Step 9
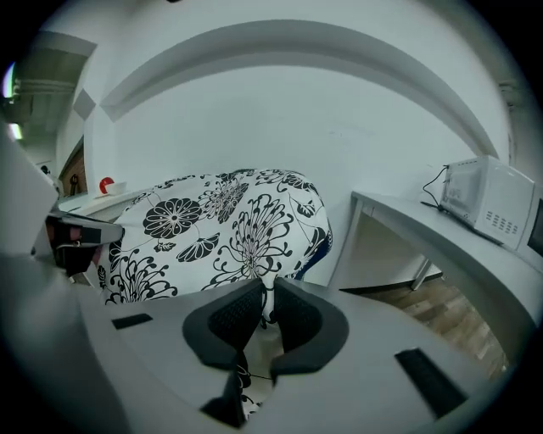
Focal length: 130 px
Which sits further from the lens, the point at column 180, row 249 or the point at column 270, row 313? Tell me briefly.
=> The point at column 180, row 249 is the more distant one.
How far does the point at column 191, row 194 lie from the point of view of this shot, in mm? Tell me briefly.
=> Maybe 177 millimeters.
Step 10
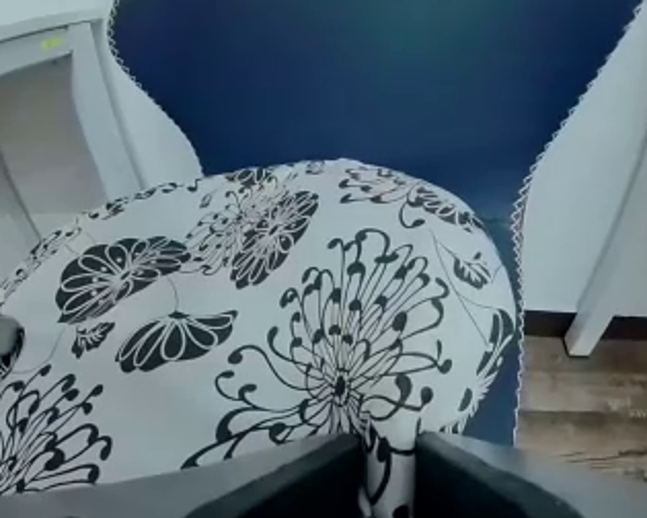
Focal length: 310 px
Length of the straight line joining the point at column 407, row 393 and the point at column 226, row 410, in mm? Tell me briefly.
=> Looks like 84 millimeters.
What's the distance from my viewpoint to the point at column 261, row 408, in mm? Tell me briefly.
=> 128 millimeters.
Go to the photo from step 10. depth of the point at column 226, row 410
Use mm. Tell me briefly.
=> That's 132 millimeters.
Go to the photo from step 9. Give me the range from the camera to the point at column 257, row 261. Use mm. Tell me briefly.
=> The point at column 257, row 261 sits about 100 millimeters away.
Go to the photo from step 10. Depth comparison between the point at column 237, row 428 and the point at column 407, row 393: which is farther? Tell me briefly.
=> That's the point at column 237, row 428.
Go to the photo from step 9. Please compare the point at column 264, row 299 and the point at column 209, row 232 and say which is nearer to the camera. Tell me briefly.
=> The point at column 264, row 299 is nearer the lens.
